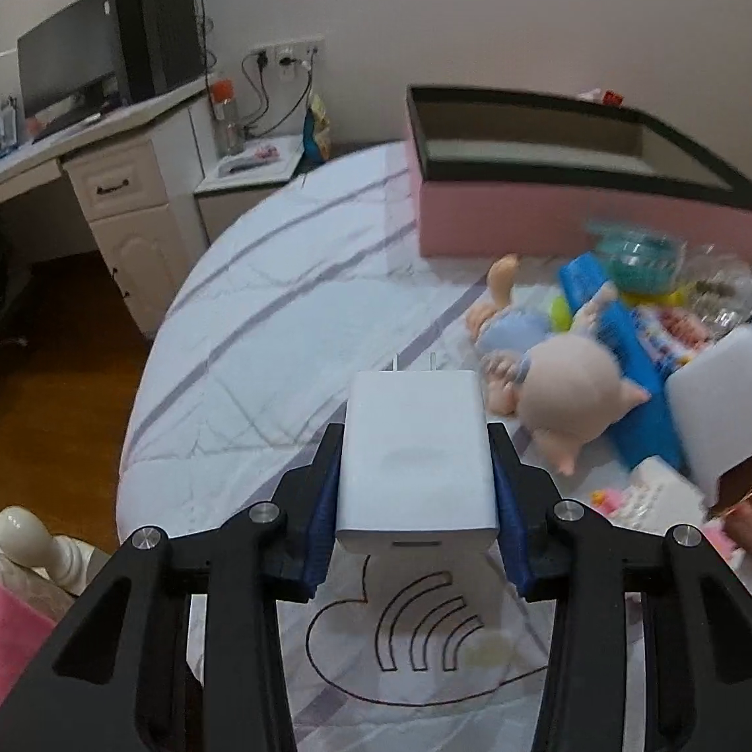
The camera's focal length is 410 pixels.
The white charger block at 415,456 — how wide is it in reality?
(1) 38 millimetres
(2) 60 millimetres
1
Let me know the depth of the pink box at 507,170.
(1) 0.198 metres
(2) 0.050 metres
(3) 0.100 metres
1
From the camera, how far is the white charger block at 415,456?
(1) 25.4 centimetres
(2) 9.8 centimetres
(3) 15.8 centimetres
2
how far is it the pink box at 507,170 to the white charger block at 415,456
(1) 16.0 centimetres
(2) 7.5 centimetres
1
